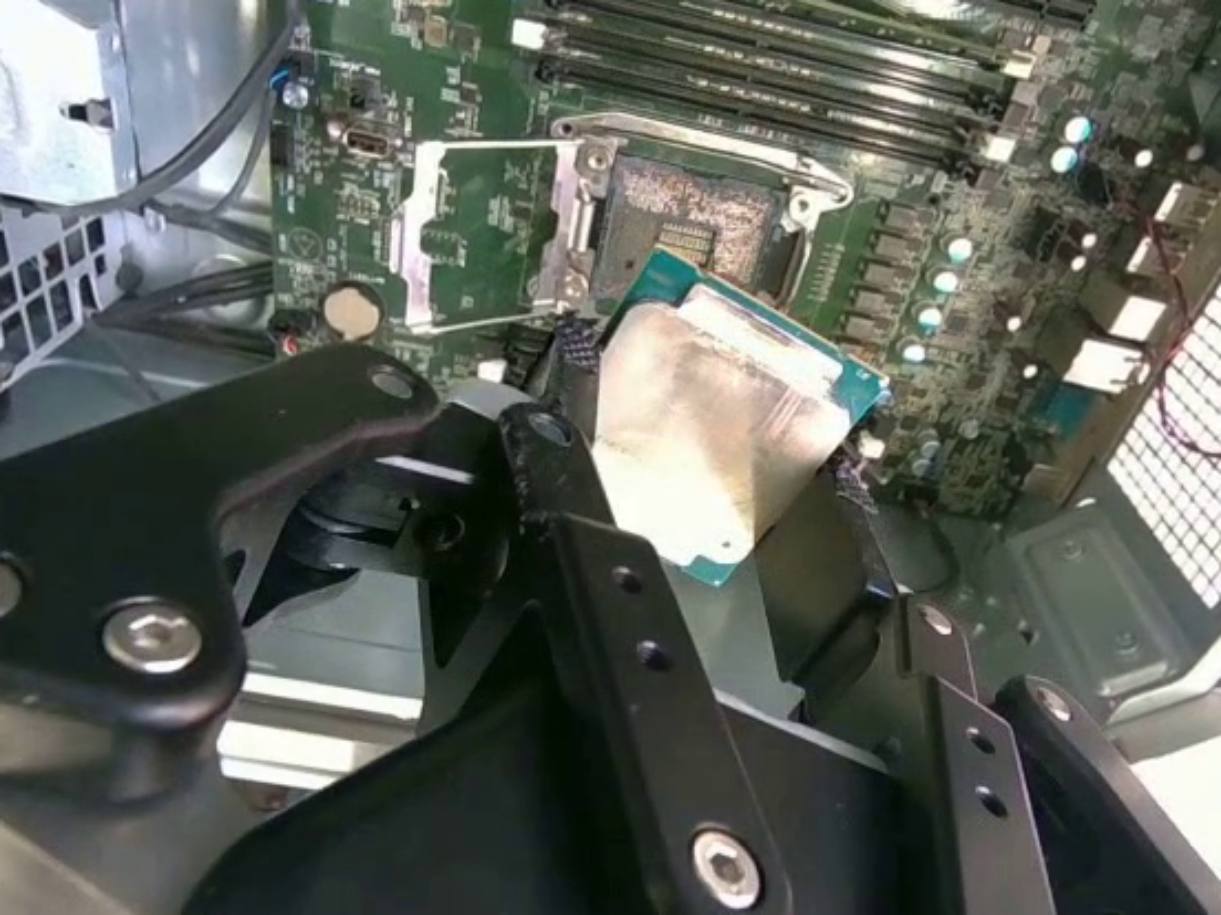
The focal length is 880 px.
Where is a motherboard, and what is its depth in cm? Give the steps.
Location: (910, 151)
Edges: (277, 239), (1126, 239)
Apparent size = 1126 - 277 = 849 px
Actual size: about 29.5 cm
Distance = focal length * actual size / apparent size = 880 * 29.5 / 849 = 30.6 cm
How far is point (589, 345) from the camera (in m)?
0.140
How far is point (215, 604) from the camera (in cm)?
6.7
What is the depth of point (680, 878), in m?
0.060
